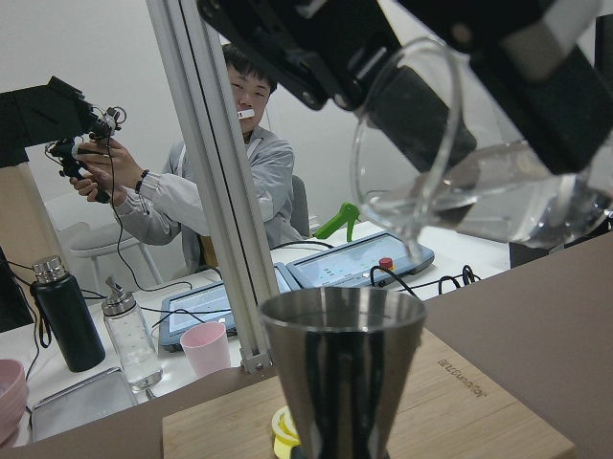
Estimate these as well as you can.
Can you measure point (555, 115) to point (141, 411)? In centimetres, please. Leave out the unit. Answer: 54.5
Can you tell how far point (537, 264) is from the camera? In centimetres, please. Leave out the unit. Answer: 69.2
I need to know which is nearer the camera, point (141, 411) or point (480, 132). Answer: point (480, 132)
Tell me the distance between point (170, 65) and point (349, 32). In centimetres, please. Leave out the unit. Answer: 31.1
